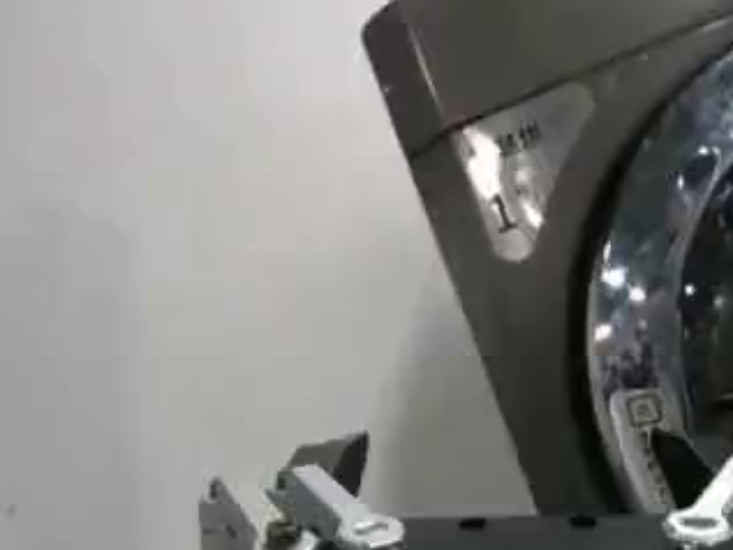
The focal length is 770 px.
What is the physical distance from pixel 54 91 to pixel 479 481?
116.2 centimetres

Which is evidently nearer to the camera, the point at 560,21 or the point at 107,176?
the point at 560,21

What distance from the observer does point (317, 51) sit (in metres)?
1.549

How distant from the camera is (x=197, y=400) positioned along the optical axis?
1.522 meters

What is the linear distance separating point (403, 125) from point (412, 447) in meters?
0.855

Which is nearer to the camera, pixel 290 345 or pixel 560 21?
pixel 560 21

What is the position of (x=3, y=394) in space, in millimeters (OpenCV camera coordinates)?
(-704, 235, 1622)

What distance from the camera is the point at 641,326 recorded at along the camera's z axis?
56.9 cm

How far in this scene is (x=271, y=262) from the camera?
1.519m

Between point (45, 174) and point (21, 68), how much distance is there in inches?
9.25

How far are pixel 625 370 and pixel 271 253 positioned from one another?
1029 millimetres

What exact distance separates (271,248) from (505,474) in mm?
617

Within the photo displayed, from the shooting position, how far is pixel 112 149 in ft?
5.329

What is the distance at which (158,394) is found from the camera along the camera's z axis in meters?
1.543

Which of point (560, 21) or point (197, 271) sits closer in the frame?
point (560, 21)

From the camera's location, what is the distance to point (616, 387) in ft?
1.883

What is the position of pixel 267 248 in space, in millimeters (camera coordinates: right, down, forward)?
(-186, -51, 1524)

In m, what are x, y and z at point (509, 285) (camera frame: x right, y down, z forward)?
(0.122, 0.009, 0.638)

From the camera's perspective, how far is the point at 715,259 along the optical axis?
1.933 ft

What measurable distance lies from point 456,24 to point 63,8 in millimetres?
1287

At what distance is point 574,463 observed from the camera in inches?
24.14
